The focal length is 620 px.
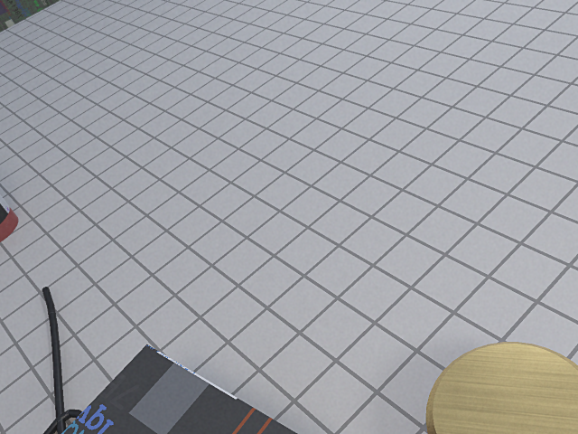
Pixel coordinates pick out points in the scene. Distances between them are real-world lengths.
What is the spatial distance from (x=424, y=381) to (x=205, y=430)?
13.4 cm

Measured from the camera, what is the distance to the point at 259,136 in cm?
60.5

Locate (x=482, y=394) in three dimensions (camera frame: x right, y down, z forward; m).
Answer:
(0.096, 0.088, 0.305)

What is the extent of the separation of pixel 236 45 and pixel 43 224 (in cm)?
32.3

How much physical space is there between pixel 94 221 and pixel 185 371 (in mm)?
291

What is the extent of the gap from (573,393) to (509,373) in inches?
1.20

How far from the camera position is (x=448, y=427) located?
298 mm

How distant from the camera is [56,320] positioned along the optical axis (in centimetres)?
48.9

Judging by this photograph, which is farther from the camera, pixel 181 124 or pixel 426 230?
pixel 181 124

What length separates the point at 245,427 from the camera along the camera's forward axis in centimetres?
29.1

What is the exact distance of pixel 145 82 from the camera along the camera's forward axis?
767mm

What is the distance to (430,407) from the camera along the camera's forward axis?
0.310 m

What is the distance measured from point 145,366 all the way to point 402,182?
0.253 meters

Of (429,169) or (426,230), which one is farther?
(429,169)

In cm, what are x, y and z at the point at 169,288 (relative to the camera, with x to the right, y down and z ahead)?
(-9.1, 5.5, 48.3)

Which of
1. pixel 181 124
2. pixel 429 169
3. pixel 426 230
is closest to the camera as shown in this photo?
pixel 426 230

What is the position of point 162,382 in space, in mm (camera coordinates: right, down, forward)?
(-65, 85, 325)

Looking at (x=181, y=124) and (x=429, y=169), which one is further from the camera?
(x=181, y=124)

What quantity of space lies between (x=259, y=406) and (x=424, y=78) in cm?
36.1

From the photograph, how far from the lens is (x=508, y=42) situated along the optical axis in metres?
0.600

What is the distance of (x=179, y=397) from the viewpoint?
31.5cm

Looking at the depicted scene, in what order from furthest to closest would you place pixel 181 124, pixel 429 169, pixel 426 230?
pixel 181 124 > pixel 429 169 > pixel 426 230

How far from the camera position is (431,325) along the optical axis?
0.387 m
